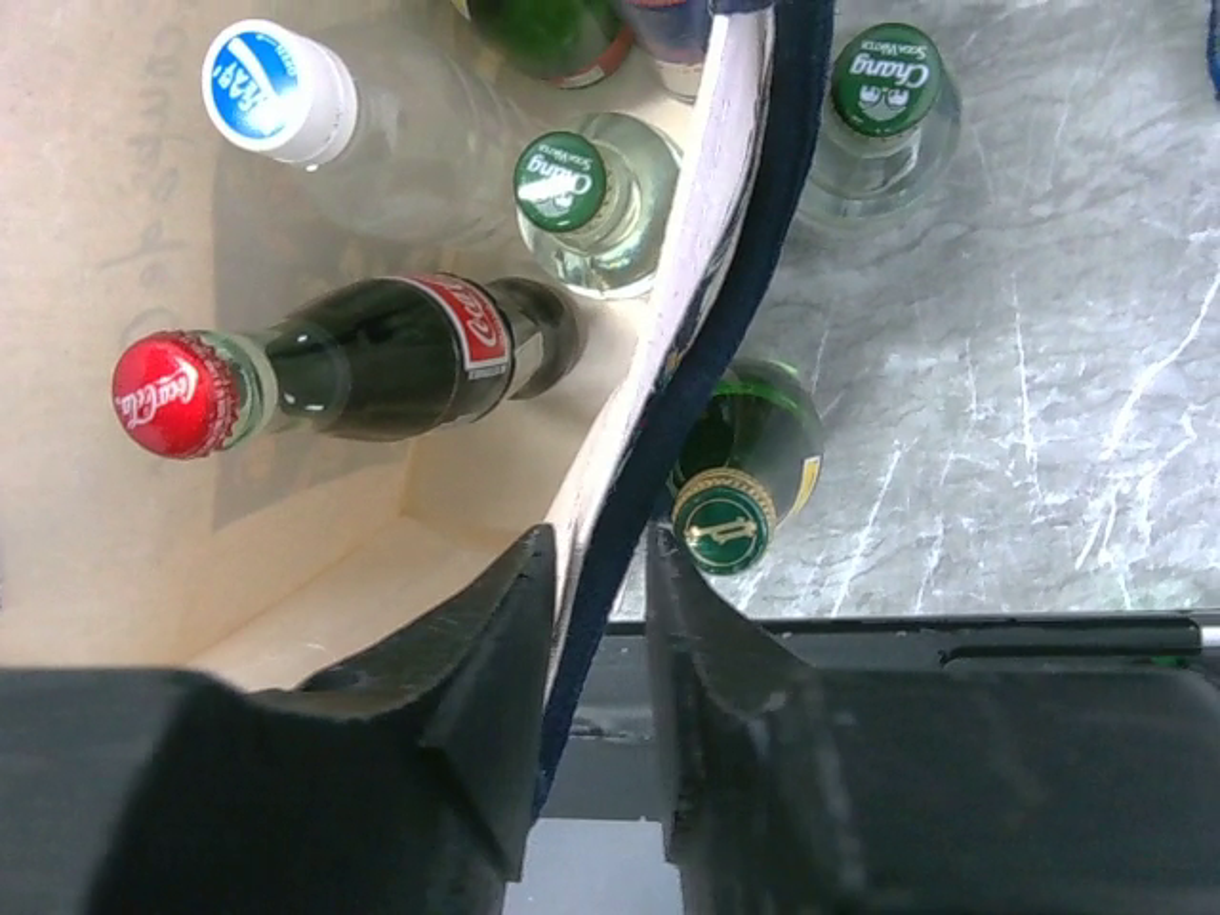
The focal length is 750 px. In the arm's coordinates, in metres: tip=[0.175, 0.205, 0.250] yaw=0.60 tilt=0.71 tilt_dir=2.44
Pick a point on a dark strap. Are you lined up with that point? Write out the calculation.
Dark strap: at (662, 433)
Spot straight below the gripper: (597, 545)
Offset right in the picture ≈ 0.013 m
Offset up in the picture ≈ 0.024 m
Picture right, in the arm's axes = (cos(yaw), sin(yaw)) = (cos(0.60), sin(0.60)) = (0.825, 0.565)
Picture up, in the arm's axes = (-sin(yaw), cos(yaw)) = (-0.565, 0.825)
Move = offset right × picture right + offset up × picture up = 0.013 × (0.825, 0.565) + 0.024 × (-0.565, 0.825) = (-0.003, 0.027) m
Target = tip + move = (0.175, 0.205) + (-0.003, 0.027) = (0.172, 0.232) m
Distance to move = √((-0.003)² + 0.027²) = 0.027 m
Lined up (within 0.02 m)? 0.027 ≥ 0.02, so no
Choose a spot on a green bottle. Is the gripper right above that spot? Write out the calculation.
Green bottle: at (769, 410)
Spot straight below the gripper: (597, 545)
Offset right in the picture ≈ 0.026 m
Offset up in the picture ≈ 0.009 m
Picture right, in the arm's axes = (cos(yaw), sin(yaw)) = (cos(0.60), sin(0.60)) = (0.825, 0.565)
Picture up, in the arm's axes = (-sin(yaw), cos(yaw)) = (-0.565, 0.825)
Move = offset right × picture right + offset up × picture up = 0.026 × (0.825, 0.565) + 0.009 × (-0.565, 0.825) = (0.016, 0.022) m
Target = tip + move = (0.175, 0.205) + (0.016, 0.022) = (0.191, 0.227) m
Distance to move = √(0.016² + 0.022²) = 0.027 m
Lined up (within 0.02 m)? 0.027 ≥ 0.02, so no
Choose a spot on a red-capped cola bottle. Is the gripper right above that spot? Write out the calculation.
Red-capped cola bottle: at (395, 357)
Spot straight below the gripper: (597, 545)
Offset right in the picture ≈ -0.083 m
Offset up in the picture ≈ 0.031 m
Picture right, in the arm's axes = (cos(yaw), sin(yaw)) = (cos(0.60), sin(0.60)) = (0.825, 0.565)
Picture up, in the arm's axes = (-sin(yaw), cos(yaw)) = (-0.565, 0.825)
Move = offset right × picture right + offset up × picture up = -0.083 × (0.825, 0.565) + 0.031 × (-0.565, 0.825) = (-0.086, -0.021) m
Target = tip + move = (0.175, 0.205) + (-0.086, -0.021) = (0.089, 0.184) m
Distance to move = √((-0.086)² + (-0.021)²) = 0.089 m
Lined up (within 0.02 m)? 0.089 ≥ 0.02, so no
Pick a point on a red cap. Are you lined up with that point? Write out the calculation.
Red cap: at (172, 386)
Spot straight below the gripper: (597, 545)
Offset right in the picture ≈ -0.091 m
Offset up in the picture ≈ 0.030 m
Picture right, in the arm's axes = (cos(yaw), sin(yaw)) = (cos(0.60), sin(0.60)) = (0.825, 0.565)
Picture up, in the arm's axes = (-sin(yaw), cos(yaw)) = (-0.565, 0.825)
Move = offset right × picture right + offset up × picture up = -0.091 × (0.825, 0.565) + 0.030 × (-0.565, 0.825) = (-0.092, -0.027) m
Target = tip + move = (0.175, 0.205) + (-0.092, -0.027) = (0.083, 0.178) m
Distance to move = √((-0.092)² + (-0.027)²) = 0.096 m
Lined up (within 0.02 m)? 0.096 ≥ 0.02, so no
